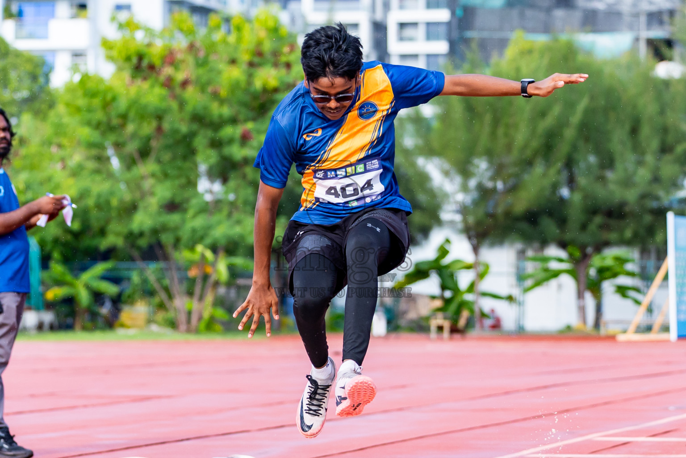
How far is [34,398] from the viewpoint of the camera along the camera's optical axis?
8.39 m

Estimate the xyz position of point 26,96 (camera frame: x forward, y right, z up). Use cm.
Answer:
(4119, -1437, 599)

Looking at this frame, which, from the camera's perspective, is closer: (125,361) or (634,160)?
(125,361)

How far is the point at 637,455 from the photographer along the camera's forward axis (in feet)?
15.2

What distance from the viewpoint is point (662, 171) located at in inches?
917

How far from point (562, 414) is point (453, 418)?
0.80 meters

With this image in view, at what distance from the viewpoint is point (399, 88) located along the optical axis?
436cm

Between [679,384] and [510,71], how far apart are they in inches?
597

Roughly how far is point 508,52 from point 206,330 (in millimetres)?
13753

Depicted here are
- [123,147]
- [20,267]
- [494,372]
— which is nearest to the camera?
[20,267]

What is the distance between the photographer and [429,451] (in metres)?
4.96

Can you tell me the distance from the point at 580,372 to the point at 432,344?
7.71 m

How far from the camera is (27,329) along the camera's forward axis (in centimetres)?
2380

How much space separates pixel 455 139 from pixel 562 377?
13.7 meters

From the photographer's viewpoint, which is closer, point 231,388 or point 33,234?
point 231,388

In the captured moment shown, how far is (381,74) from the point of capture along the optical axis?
4344mm

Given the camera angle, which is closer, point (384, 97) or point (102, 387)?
point (384, 97)

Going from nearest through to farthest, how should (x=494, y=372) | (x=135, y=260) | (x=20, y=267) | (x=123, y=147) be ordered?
1. (x=20, y=267)
2. (x=494, y=372)
3. (x=123, y=147)
4. (x=135, y=260)

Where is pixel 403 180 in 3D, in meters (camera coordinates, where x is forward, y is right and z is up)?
(24.86, 1.67, 1.32)

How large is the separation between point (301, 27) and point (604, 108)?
8.24 m

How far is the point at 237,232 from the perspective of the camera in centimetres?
2100

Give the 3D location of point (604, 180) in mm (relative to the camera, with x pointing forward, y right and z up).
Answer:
(24062, 6951, 1286)

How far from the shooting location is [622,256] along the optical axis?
23047 mm
